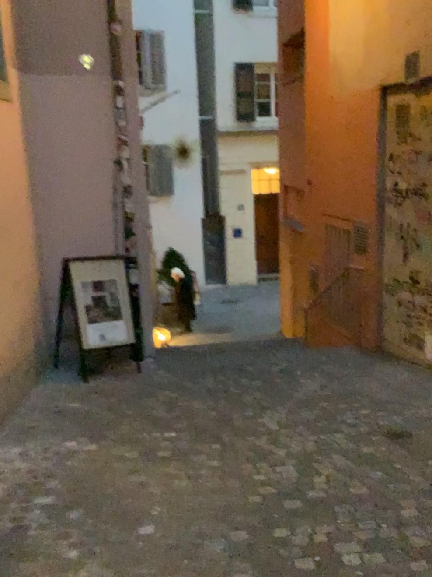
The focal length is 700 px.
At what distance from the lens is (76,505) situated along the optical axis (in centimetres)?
360

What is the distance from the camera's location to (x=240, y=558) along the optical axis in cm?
295

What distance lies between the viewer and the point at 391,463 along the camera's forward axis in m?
3.98

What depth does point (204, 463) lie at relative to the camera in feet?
13.8

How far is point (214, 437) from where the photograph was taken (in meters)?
4.67

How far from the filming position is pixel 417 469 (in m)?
3.84

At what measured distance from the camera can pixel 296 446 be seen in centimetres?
439

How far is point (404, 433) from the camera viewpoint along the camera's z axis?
448 cm
